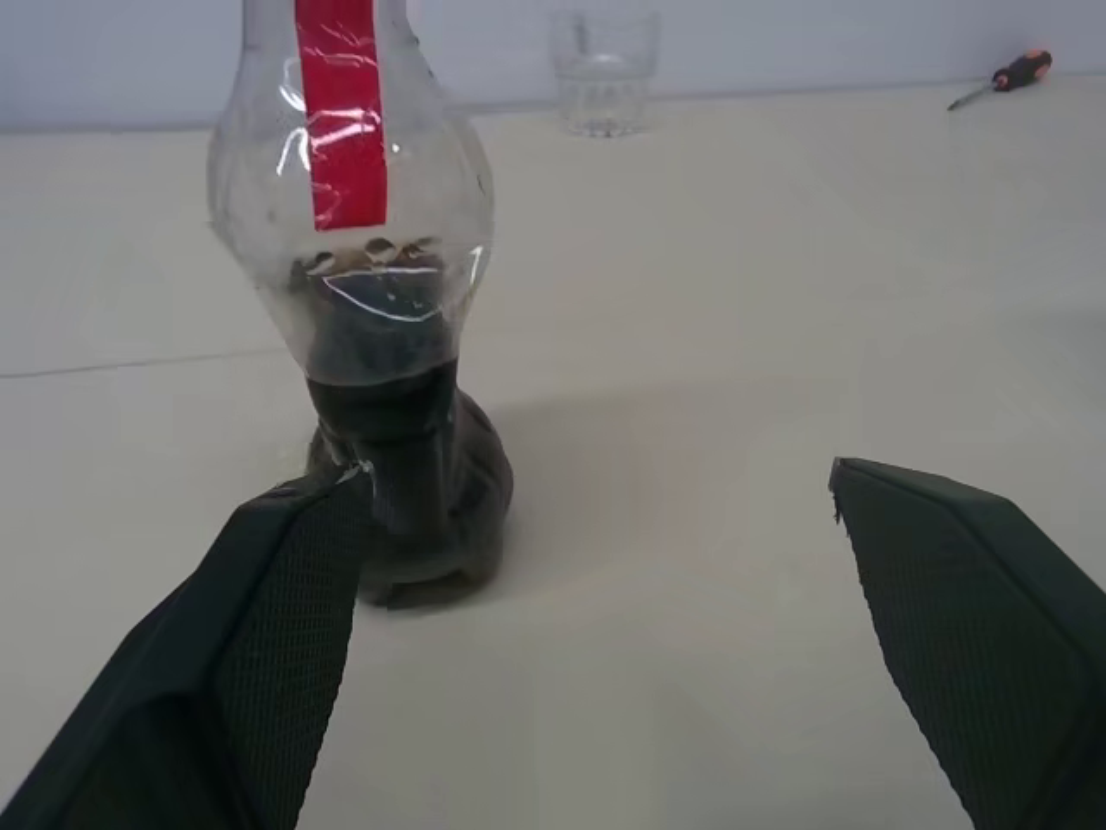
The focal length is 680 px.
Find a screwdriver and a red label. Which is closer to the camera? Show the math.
Screwdriver: at (1030, 68), depth ≈ 56.9 cm
Red label: at (336, 30), depth ≈ 11.0 cm
Compare the depths: 11.0 < 56.9
Closer: red label
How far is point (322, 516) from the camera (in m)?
0.08
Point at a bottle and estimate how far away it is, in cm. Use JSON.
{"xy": [351, 197], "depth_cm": 11.8}
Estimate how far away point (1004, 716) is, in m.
0.07
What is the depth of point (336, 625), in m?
0.09
